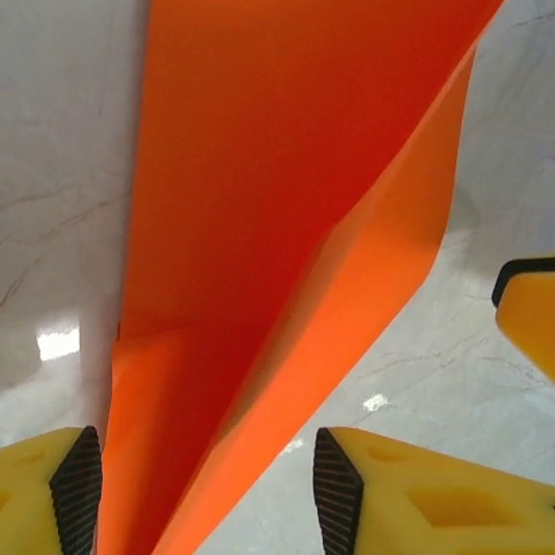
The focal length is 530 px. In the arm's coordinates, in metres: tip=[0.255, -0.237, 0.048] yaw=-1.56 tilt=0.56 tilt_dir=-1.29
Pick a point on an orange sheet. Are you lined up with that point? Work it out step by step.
Orange sheet: pixel (309, 50)
Going straight down, the gripper lands at: (131, 375)
Gap right in the picture: about 0.045 m
Gap up in the picture: about 0.069 m
Picture right, in the arm's axes = (cos(yaw), sin(yaw)) = (cos(-1.56), sin(-1.56)) = (0.011, -1.000)
Picture up, in the arm's axes = (-sin(yaw), cos(yaw)) = (1.000, 0.011)
Move = gap right * picture right + gap up * picture up = 0.045 * (0.011, -1.000) + 0.069 * (1.000, 0.011) = (0.069, -0.044) m
New position = tip + move = (0.255, -0.237) + (0.069, -0.044) = (0.324, -0.281) m
Distance to move = sqrt(0.069^2 + (-0.044)^2) = 0.082 m
Lined up (within 0.02 m)? 0.082 >= 0.02, so no
